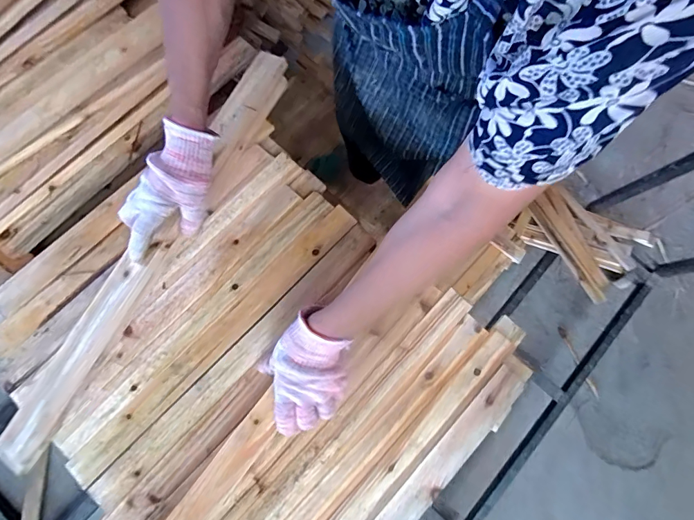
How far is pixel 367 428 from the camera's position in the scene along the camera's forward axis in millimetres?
543

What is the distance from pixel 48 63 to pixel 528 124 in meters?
0.663

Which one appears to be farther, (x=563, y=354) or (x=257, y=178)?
(x=563, y=354)

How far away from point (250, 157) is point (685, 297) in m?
2.210

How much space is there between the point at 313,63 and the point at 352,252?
1083mm

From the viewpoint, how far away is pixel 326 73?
1.450 metres

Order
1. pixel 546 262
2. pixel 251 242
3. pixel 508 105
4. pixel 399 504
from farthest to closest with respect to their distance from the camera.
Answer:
pixel 546 262 > pixel 251 242 > pixel 399 504 > pixel 508 105

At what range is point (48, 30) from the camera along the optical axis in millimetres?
564

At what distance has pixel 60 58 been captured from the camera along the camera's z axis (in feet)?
1.955

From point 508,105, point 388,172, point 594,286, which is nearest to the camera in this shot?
point 508,105

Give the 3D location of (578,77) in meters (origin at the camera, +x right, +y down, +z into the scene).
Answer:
(0.130, -0.102, 0.216)

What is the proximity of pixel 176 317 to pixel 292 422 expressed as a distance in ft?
0.749

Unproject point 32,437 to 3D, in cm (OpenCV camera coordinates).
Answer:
(-35.3, 20.0, 47.7)

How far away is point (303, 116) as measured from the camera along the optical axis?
1.437m

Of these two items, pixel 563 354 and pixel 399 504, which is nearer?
pixel 399 504

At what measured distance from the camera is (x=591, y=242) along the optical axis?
1.601 m

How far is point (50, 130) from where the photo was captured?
0.607 m

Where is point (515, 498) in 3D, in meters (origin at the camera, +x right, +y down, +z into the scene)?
(0.729, 1.026, 1.685)

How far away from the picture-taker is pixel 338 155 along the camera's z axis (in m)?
1.393

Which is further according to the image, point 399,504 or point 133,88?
point 133,88

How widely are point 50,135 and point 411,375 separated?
623 millimetres

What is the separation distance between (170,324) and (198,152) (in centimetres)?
24.8

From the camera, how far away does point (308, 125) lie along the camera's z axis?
1451 millimetres
